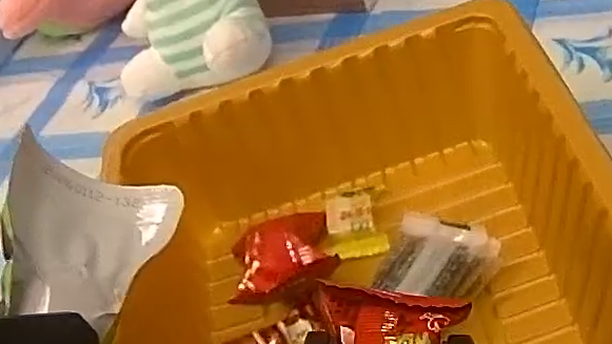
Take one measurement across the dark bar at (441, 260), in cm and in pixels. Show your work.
True span ≈ 4.5 cm
Edge pixels: (390, 249), (492, 272)
Span in the image = sqrt((492 - 390)^2 + (272 - 249)^2) = 105 px
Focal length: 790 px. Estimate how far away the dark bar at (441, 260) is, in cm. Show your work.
Depth = focal length * true span / span in the image = 790 * 4.5 / 105 = 33.9 cm
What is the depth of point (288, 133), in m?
0.40
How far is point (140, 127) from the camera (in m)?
0.39
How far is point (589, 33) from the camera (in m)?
0.46
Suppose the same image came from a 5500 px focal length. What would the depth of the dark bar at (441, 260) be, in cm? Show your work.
Depth = focal length * true span / span in the image = 5500 * 4.5 / 105 = 235.7 cm
